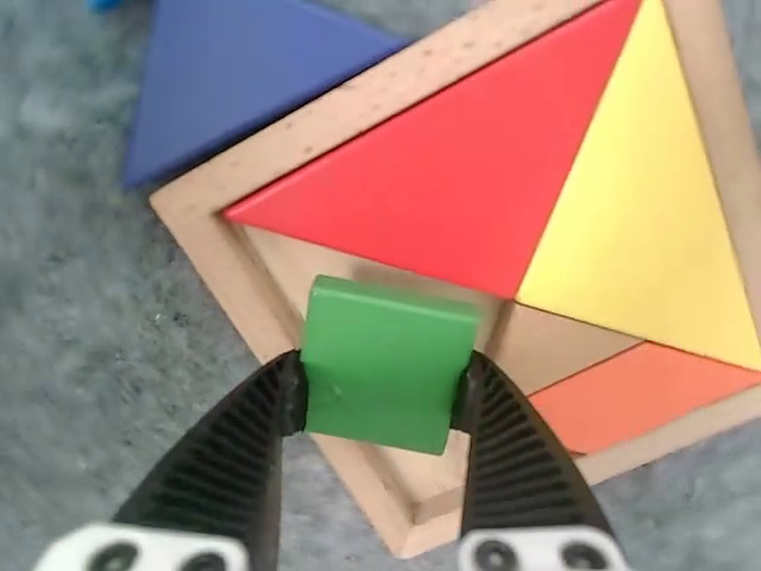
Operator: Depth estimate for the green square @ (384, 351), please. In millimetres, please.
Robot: Around 118 mm.
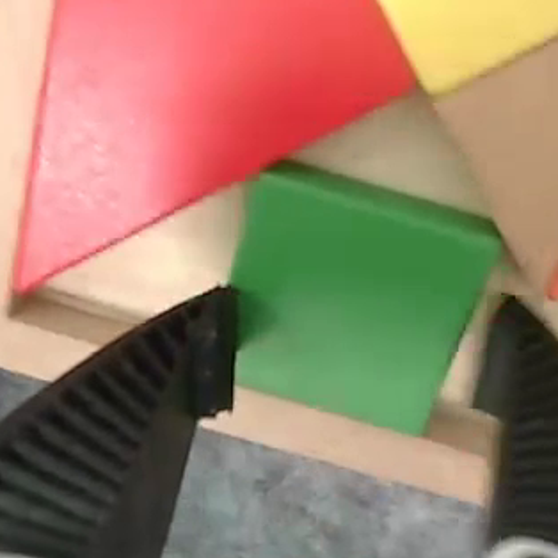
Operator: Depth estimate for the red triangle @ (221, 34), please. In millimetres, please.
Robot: Around 121 mm.
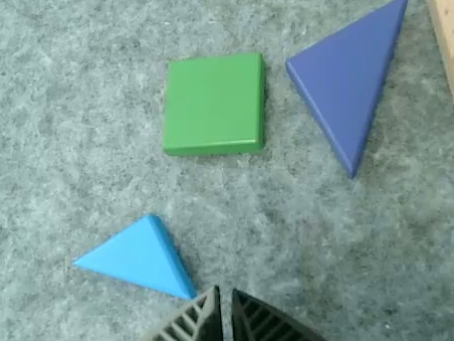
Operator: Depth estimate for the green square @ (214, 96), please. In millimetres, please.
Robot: Around 171 mm.
